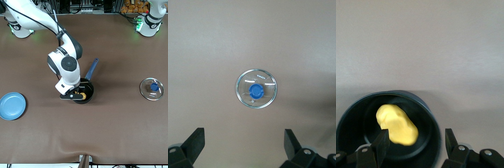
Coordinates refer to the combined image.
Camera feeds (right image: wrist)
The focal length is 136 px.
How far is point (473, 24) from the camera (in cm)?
28.9
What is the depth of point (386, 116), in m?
0.246
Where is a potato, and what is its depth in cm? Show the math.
Location: (396, 124)
Endpoints: (380, 106), (412, 144)
Apparent span = √((412 − 380)² + (144 − 106)²) = 50 px
Actual span ≈ 9.5 cm
Depth = focal length × actual span ÷ apparent span = 136 × 9.5 ÷ 50 = 25.8 cm
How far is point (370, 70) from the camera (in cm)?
29.0
